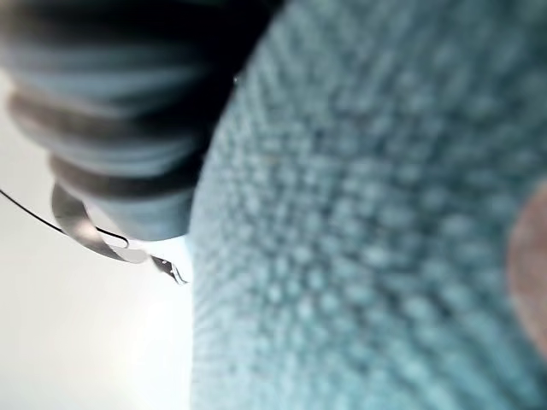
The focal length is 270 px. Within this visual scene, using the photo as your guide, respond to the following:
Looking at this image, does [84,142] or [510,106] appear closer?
[510,106]

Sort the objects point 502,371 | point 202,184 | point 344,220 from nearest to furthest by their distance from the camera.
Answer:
1. point 502,371
2. point 344,220
3. point 202,184

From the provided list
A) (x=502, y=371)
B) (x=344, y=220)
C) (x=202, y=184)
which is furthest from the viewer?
(x=202, y=184)

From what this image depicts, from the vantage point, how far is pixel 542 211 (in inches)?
1.38

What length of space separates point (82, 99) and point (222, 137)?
0.120 ft

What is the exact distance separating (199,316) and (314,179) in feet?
0.154

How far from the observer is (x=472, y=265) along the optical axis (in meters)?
0.044

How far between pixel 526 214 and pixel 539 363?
0.064 ft

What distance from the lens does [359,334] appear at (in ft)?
0.167

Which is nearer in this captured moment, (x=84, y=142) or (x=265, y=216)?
(x=265, y=216)

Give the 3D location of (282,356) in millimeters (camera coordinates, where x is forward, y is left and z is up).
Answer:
(61, -5, -31)

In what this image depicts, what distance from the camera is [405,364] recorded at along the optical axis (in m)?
0.047

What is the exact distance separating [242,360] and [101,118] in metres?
0.071

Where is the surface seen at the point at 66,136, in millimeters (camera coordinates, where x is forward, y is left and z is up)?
(80, 58, 24)

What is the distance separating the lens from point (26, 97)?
0.064 metres

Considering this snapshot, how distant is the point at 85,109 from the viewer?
0.240 feet

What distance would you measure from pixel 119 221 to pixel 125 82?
0.068 m

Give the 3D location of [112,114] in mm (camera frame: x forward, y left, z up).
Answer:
(71, 39, 27)

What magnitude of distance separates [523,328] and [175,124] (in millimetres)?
82

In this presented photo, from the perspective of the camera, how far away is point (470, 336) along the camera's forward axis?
4.6 cm

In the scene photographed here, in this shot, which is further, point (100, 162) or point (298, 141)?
point (100, 162)

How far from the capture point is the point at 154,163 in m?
0.085

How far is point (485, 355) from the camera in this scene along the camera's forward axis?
0.125ft
